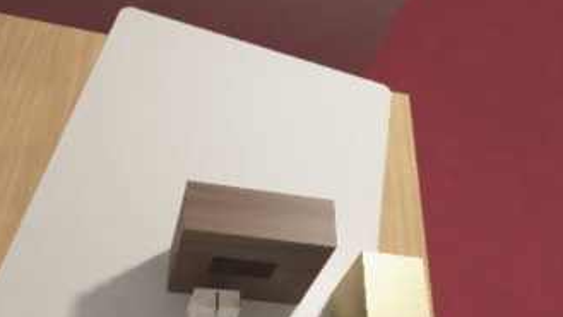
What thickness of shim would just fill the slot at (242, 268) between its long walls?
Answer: about 32 millimeters
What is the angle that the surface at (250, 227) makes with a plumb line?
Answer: about 89 deg
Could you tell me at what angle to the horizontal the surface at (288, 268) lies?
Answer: about 90 deg
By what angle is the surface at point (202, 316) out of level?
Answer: about 90 deg
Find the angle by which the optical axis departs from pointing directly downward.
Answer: about 40 deg
